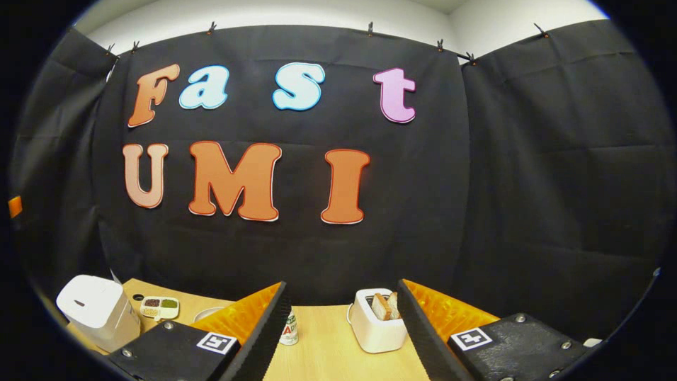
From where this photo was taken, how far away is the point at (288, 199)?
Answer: 80.7 centimeters
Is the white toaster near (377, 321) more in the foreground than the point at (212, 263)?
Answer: yes
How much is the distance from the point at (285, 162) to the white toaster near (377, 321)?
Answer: 65.0 centimeters
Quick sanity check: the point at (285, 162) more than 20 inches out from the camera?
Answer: yes
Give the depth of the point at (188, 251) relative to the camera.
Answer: 76.9 centimeters
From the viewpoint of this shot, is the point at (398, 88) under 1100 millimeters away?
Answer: yes
